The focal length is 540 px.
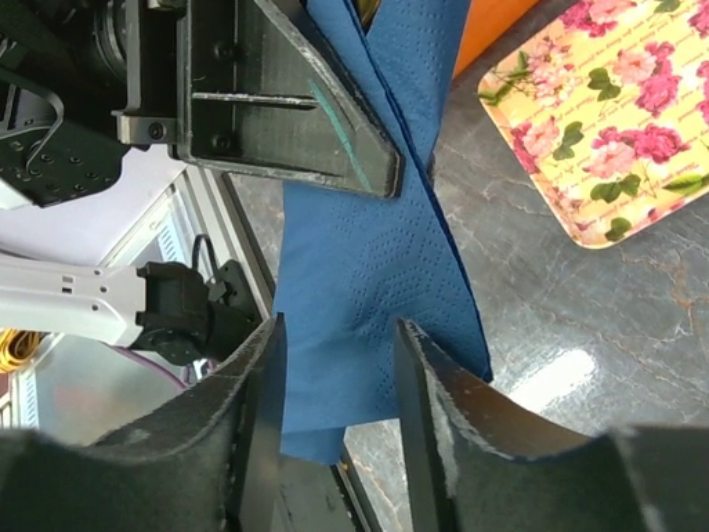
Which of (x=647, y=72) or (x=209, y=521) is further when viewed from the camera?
(x=647, y=72)

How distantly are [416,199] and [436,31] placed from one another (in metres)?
0.043

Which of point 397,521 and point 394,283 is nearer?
point 394,283

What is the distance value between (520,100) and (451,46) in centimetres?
39.2

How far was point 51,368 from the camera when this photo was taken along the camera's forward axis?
33.88 inches

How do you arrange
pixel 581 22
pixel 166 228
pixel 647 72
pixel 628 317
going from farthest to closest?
pixel 166 228 → pixel 581 22 → pixel 647 72 → pixel 628 317

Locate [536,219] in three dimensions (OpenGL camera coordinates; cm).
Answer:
(15.4, 4.0, -45.8)

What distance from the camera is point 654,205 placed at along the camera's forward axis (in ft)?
1.325

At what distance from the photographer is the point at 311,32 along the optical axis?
15.5cm

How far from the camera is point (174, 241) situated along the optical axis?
0.762 meters

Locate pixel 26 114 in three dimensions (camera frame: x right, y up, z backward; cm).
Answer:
(-16.3, 7.6, -26.3)

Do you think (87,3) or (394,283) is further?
(87,3)

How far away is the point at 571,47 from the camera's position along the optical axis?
48.0 cm

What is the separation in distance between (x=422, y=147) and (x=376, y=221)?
0.081ft

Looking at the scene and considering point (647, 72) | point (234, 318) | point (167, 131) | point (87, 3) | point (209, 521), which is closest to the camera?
point (209, 521)

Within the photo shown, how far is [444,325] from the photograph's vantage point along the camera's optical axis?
5.76 inches

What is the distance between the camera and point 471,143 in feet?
1.702

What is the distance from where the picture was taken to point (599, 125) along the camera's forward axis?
0.445 m

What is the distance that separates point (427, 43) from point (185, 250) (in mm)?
654

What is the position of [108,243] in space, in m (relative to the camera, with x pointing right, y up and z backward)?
(-0.388, 0.035, -0.843)

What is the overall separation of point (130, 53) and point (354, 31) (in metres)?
0.083

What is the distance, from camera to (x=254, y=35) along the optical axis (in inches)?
6.84

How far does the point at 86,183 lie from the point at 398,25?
0.220 meters
